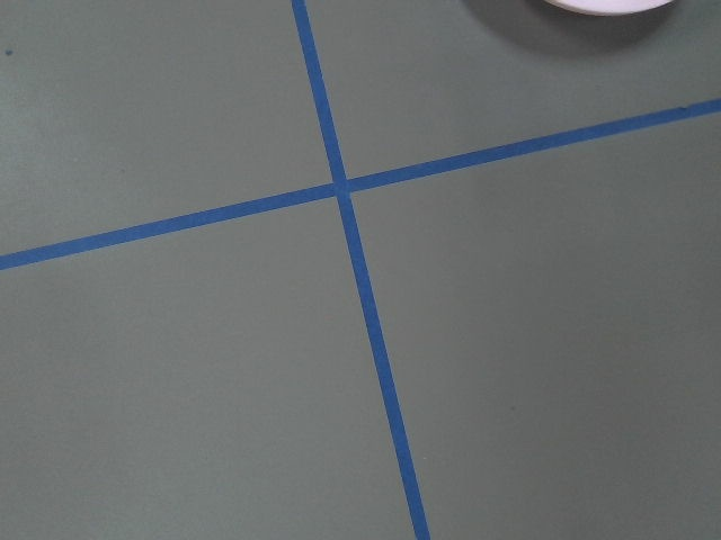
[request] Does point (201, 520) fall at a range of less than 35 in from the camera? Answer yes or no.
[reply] yes
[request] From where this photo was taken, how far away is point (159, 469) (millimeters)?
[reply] approx. 362 mm
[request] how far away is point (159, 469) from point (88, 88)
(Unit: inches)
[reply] approx. 11.0 in
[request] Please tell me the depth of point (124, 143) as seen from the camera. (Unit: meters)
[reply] approx. 0.380 m
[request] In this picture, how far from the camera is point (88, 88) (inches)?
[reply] approx. 15.0 in
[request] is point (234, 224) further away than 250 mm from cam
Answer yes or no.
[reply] yes
